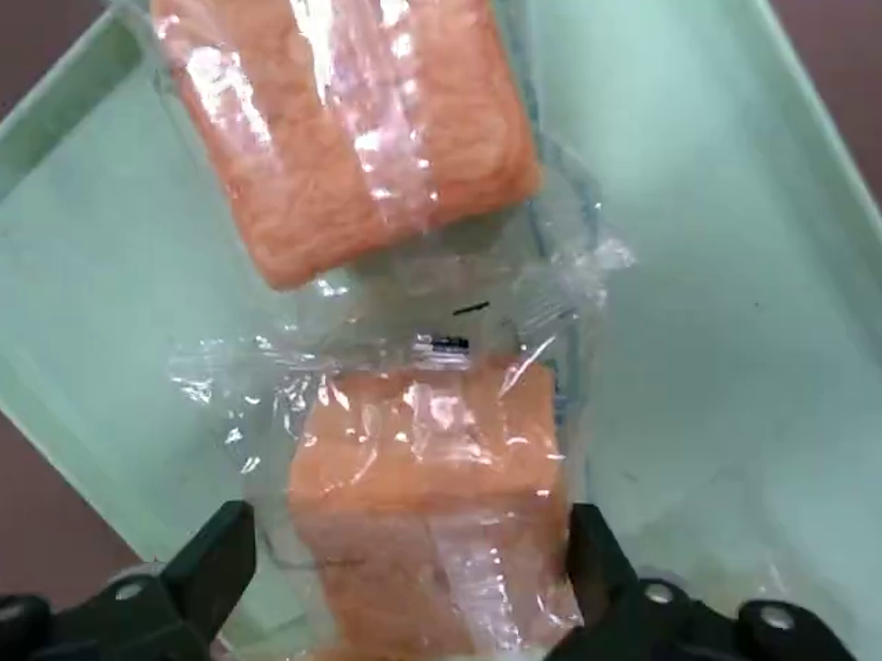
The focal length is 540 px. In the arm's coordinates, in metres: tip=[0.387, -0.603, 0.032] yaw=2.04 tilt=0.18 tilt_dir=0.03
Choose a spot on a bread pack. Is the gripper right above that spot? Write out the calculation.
Bread pack: at (429, 510)
Going straight down, the gripper lands at: (415, 511)
Error right in the image: about 0.008 m
Error up in the image: about 0.020 m
Image right, in the arm's axes = (cos(yaw), sin(yaw)) = (cos(2.04), sin(2.04)) = (-0.452, 0.892)
Image up, in the arm's axes = (-sin(yaw), cos(yaw)) = (-0.892, -0.452)
Move = error right * image right + error up * image up = 0.008 * (-0.452, 0.892) + 0.020 * (-0.892, -0.452) = (-0.021, -0.002) m
New position = tip + move = (0.387, -0.603) + (-0.021, -0.002) = (0.366, -0.605) m
Length of the move = sqrt((-0.021)^2 + (-0.002)^2) = 0.021 m
Lined up (within 0.02 m)? 0.021 >= 0.02, so no
